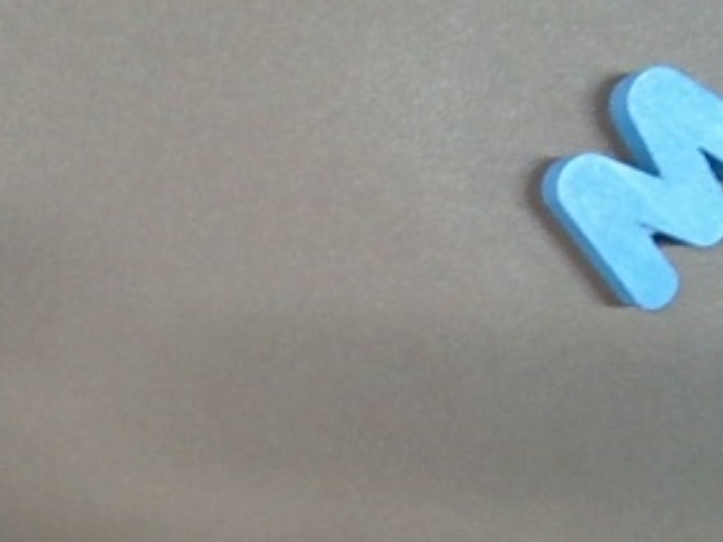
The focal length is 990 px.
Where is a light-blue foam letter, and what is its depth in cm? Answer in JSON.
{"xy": [693, 141], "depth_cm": 17.4}
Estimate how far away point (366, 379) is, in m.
0.184
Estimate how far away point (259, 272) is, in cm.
17.9
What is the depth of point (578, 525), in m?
0.192
